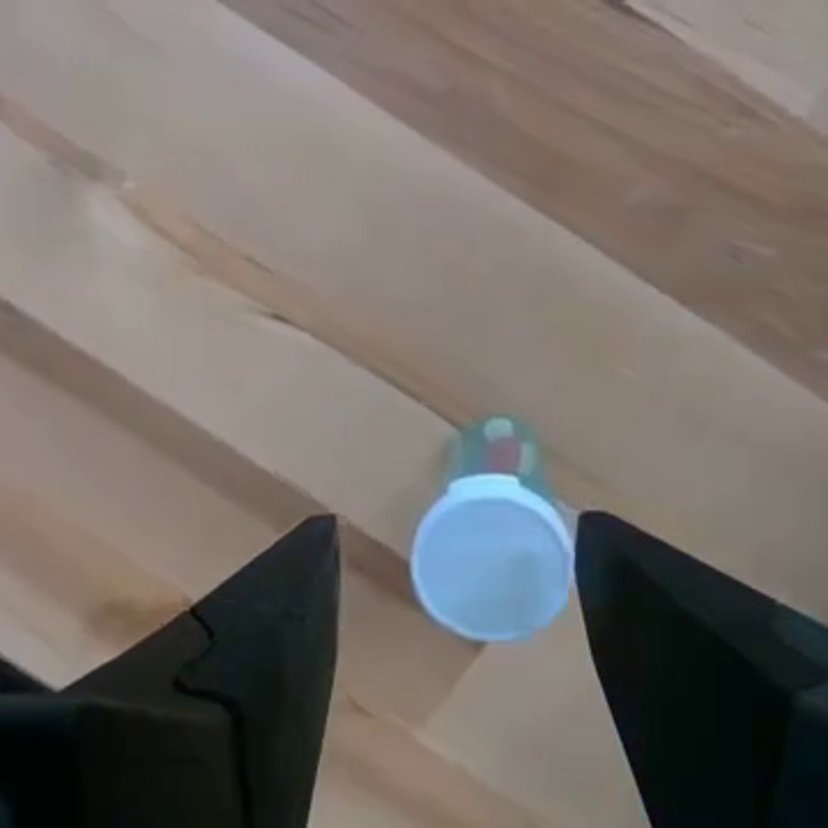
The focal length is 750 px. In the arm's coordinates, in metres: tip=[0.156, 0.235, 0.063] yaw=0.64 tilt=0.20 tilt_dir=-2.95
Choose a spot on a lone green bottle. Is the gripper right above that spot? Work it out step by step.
Lone green bottle: pixel (493, 560)
Going straight down, the gripper lands at: (476, 515)
Gap right in the image: about 0.003 m
Gap up in the image: about -0.007 m
Image right, in the arm's axes = (cos(yaw), sin(yaw)) = (cos(0.64), sin(0.64)) = (0.802, 0.597)
Image up, in the arm's axes = (-sin(yaw), cos(yaw)) = (-0.597, 0.802)
Move = gap right * image right + gap up * image up = 0.003 * (0.802, 0.597) + (-0.007) * (-0.597, 0.802) = (0.007, -0.004) m
New position = tip + move = (0.156, 0.235) + (0.007, -0.004) = (0.163, 0.231) m
Distance to move = sqrt(0.007^2 + (-0.004)^2) = 0.008 m
Lined up (within 0.02 m)? 0.008 < 0.02, so yes
